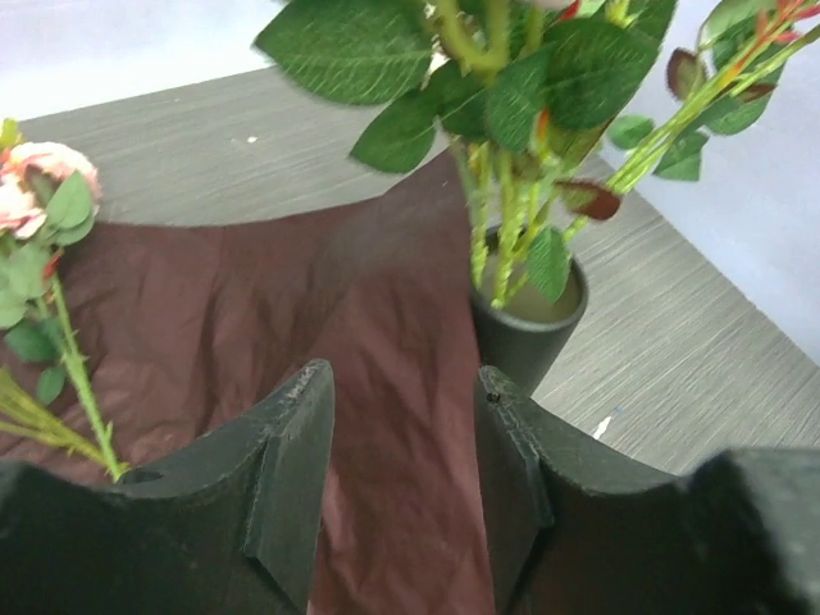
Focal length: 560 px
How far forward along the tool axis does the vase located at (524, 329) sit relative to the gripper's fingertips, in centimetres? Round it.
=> Something like 8 cm.
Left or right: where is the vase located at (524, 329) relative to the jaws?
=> Right, I think.
